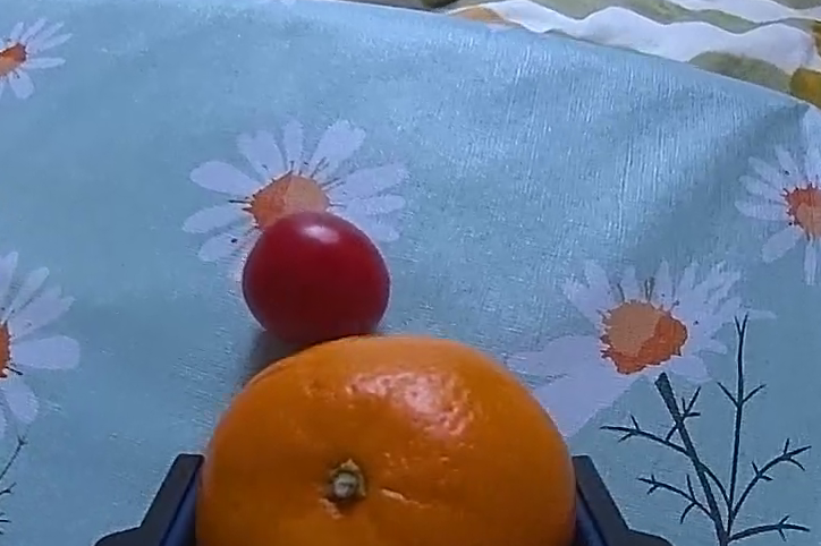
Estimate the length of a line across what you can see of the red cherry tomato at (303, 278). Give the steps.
Actual size ≈ 3.3 cm
Endpoints: (244, 291), (384, 261)
Apparent size = √((384 - 244)² + (291 - 261)²) = 143 px
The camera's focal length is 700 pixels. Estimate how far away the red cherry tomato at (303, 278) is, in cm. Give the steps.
Depth = focal length · actual size / apparent size = 700 · 3.3 / 143 = 16.2 cm
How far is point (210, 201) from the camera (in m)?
0.192
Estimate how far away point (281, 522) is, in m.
0.088
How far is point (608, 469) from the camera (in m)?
0.146
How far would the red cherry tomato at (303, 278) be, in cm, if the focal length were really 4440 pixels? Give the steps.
Depth = focal length · actual size / apparent size = 4440 · 3.3 / 143 = 102.5 cm
